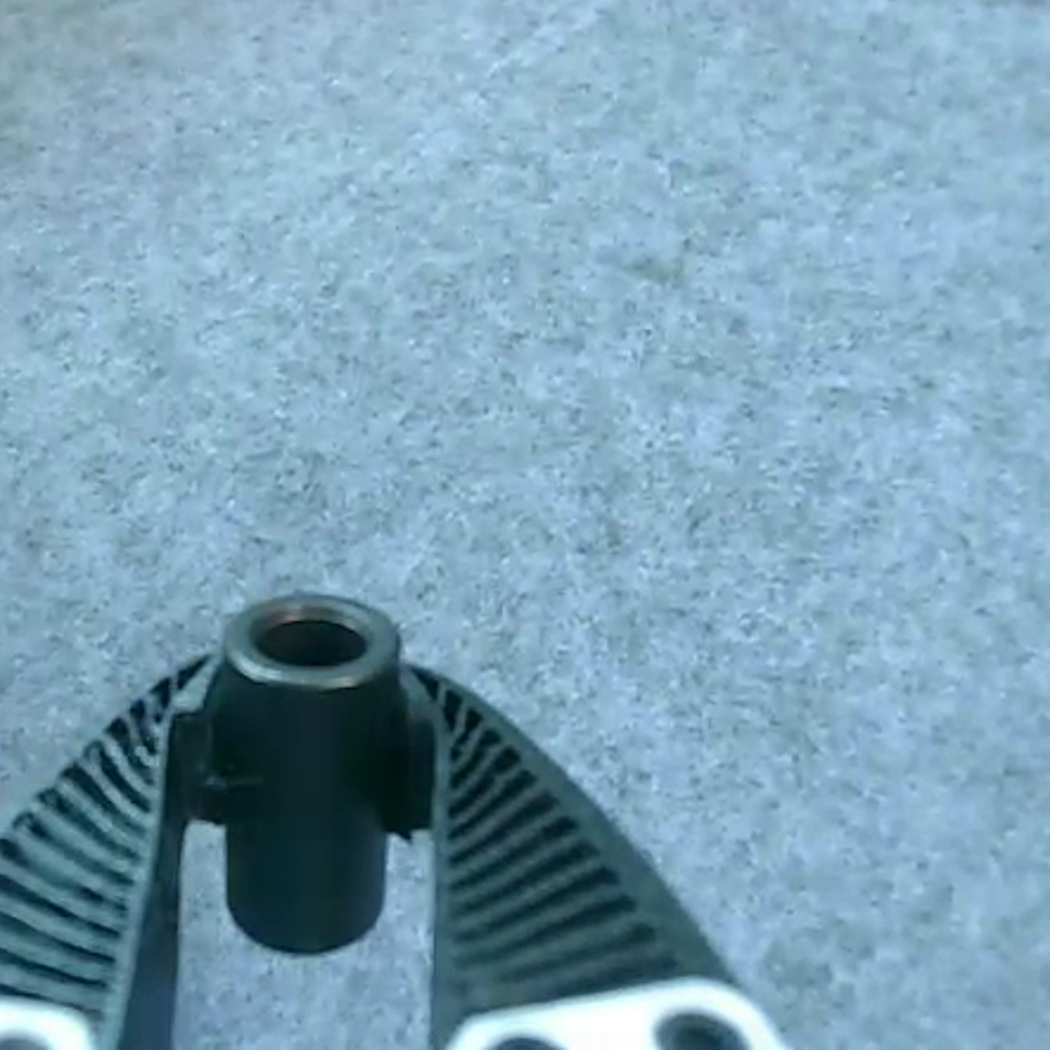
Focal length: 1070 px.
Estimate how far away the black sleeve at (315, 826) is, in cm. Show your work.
Physical span: about 4.1 cm
Endpoints: (315, 596), (315, 954)
Apparent span = 954 - 596 = 358 px
Distance = focal length * physical span / apparent span = 1070 * 4.1 / 358 = 12.3 cm
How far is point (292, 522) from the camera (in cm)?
22.6
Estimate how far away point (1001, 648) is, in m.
0.20
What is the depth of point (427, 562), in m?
0.22
